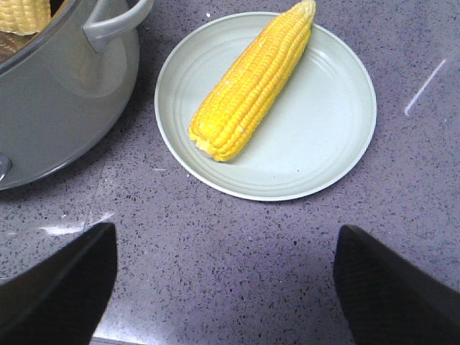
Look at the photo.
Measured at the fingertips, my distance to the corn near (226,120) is 178 mm.
